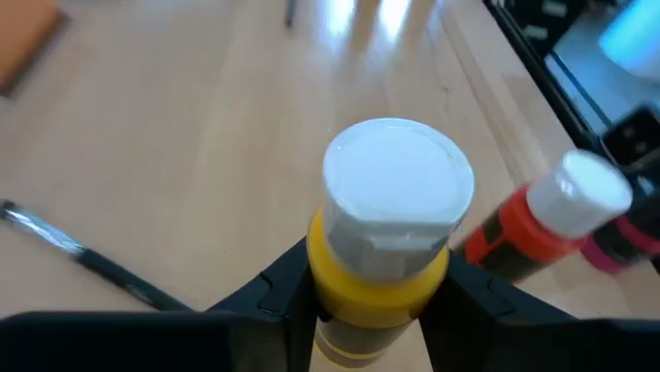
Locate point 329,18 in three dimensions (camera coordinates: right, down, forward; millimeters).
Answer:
(-4, -185, 359)

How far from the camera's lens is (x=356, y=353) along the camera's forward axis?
0.096 meters

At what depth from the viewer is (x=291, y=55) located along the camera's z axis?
0.302 m

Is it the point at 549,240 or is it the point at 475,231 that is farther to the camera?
the point at 475,231

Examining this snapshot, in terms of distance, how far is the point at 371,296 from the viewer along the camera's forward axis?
2.73 inches

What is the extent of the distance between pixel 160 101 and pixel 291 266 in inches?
8.20

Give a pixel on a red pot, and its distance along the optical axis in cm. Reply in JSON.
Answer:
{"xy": [547, 221], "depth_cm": 12.9}

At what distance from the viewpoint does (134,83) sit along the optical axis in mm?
241

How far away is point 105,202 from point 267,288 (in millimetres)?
161

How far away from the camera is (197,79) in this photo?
0.845 feet

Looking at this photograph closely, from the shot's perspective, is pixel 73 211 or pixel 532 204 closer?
pixel 532 204

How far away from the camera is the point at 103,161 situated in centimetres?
19.7

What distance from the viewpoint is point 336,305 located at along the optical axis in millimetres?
75

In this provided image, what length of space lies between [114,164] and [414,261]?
0.201 meters

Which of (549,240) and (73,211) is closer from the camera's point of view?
(549,240)

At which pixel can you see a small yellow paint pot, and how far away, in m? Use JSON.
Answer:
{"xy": [392, 196], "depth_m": 0.055}

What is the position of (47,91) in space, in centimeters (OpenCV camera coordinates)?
(-19.0, -6.5, 22.0)

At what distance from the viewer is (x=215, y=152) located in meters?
0.218

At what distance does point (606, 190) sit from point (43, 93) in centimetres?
31.2
